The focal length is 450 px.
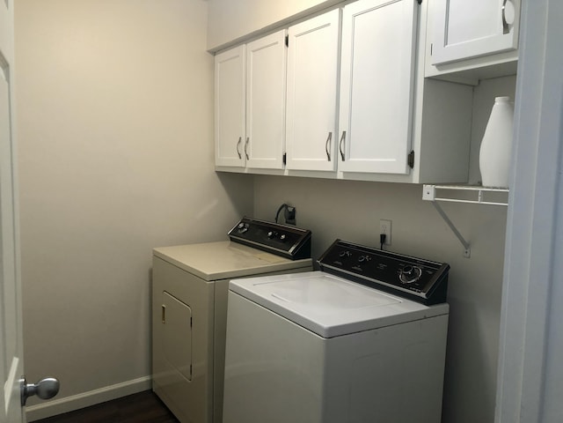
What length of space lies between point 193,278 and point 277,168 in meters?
0.73

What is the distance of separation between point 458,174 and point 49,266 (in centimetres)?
217

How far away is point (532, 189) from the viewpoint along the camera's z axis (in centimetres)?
54

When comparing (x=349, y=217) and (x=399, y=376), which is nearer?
(x=399, y=376)

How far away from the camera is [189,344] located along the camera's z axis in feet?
7.70

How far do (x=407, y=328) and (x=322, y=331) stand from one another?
0.38 meters

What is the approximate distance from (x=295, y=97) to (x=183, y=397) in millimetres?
1689

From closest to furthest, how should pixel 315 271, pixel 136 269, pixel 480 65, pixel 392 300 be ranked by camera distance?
pixel 480 65
pixel 392 300
pixel 315 271
pixel 136 269

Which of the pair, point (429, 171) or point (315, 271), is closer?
point (429, 171)

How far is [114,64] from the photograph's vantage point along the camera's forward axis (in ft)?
8.54

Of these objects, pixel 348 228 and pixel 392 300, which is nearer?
pixel 392 300

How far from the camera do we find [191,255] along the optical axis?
257 centimetres

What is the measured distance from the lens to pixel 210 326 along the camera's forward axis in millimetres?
2162

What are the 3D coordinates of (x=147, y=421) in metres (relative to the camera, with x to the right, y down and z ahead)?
(-0.76, 1.18, 2.56)

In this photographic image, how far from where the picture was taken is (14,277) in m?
0.99

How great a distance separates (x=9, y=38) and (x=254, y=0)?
1.72m

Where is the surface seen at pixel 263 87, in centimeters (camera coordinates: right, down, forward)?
(-10, -68, 249)

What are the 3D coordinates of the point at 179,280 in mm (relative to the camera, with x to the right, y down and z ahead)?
(-549, 370, 2428)

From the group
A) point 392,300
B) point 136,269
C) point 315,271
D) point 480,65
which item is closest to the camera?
point 480,65

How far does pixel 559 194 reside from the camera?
51cm

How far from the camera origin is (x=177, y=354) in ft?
8.15

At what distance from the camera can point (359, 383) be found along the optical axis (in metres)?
1.56

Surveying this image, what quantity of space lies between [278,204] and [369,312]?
1441 mm
